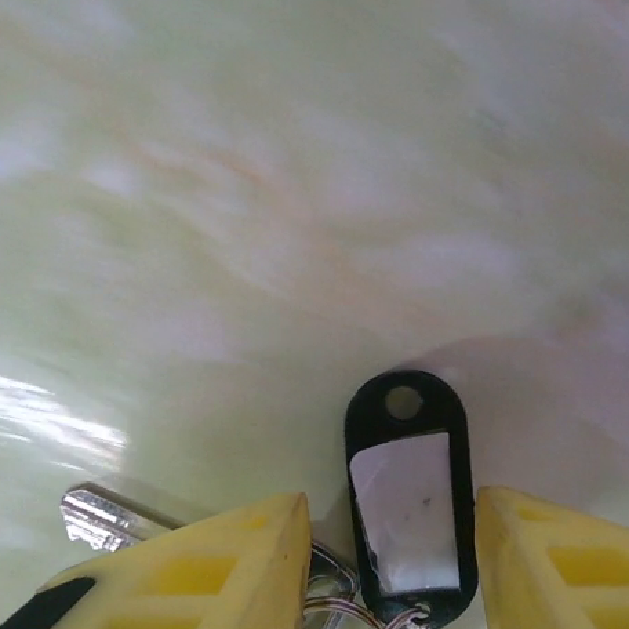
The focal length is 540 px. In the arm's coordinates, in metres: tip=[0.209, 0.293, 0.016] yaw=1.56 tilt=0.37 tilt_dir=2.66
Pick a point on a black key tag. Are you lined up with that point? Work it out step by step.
Black key tag: at (411, 491)
Where the gripper would land: (393, 516)
Error right in the image ≈ 0.003 m
Error up in the image ≈ 0.005 m
Image right, in the arm's axes = (cos(yaw), sin(yaw)) = (cos(1.56), sin(1.56)) = (0.011, 1.000)
Image up, in the arm's axes = (-sin(yaw), cos(yaw)) = (-1.000, 0.011)
Move = error right × image right + error up × image up = 0.003 × (0.011, 1.000) + 0.005 × (-1.000, 0.011) = (-0.005, 0.003) m
New position = tip + move = (0.209, 0.293) + (-0.005, 0.003) = (0.204, 0.296) m
Length of the move = √((-0.005)² + 0.003²) = 0.006 m
Lined up (within 0.02 m)? 0.006 < 0.02, so yes
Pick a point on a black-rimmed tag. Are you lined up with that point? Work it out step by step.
Black-rimmed tag: at (402, 407)
Where the gripper would land: (393, 516)
Error right in the image ≈ 0.003 m
Error up in the image ≈ 0.018 m
Image right, in the arm's axes = (cos(yaw), sin(yaw)) = (cos(1.56), sin(1.56)) = (0.011, 1.000)
Image up, in the arm's axes = (-sin(yaw), cos(yaw)) = (-1.000, 0.011)
Move = error right × image right + error up × image up = 0.003 × (0.011, 1.000) + 0.018 × (-1.000, 0.011) = (-0.018, 0.003) m
New position = tip + move = (0.209, 0.293) + (-0.018, 0.003) = (0.191, 0.296) m
Length of the move = √((-0.018)² + 0.003²) = 0.018 m
Lined up (within 0.02 m)? 0.018 < 0.02, so yes
